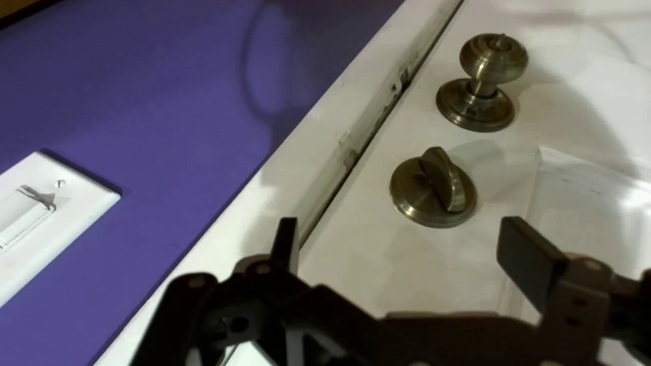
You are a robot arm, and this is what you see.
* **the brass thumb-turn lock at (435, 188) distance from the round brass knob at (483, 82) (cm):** 10
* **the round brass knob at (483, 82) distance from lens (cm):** 30
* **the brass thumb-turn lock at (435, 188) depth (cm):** 26
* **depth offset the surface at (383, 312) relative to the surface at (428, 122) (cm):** -10
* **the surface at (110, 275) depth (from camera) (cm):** 23
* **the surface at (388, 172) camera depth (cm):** 28
